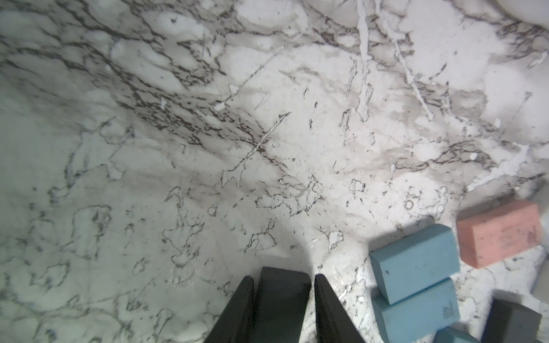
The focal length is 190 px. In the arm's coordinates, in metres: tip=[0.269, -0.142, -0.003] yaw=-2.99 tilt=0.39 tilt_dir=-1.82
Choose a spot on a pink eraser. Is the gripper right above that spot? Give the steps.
Pink eraser: pixel (500, 232)
Going straight down, the gripper lands at: (281, 283)
Offset right in the image ≈ 0.115 m
Offset up in the image ≈ 0.021 m
Image right, in the arm's axes = (cos(yaw), sin(yaw)) = (cos(-2.99), sin(-2.99)) = (-0.989, -0.151)
Image up, in the arm's axes = (-sin(yaw), cos(yaw)) = (0.151, -0.989)
Move = offset right × image right + offset up × image up = 0.115 × (-0.989, -0.151) + 0.021 × (0.151, -0.989) = (-0.111, -0.038) m
Goal = tip + move = (0.269, -0.142) + (-0.111, -0.038) = (0.158, -0.180) m
Distance to move = √((-0.111)² + (-0.038)²) = 0.117 m
Lined up (within 0.02 m)? 0.117 ≥ 0.02, so no
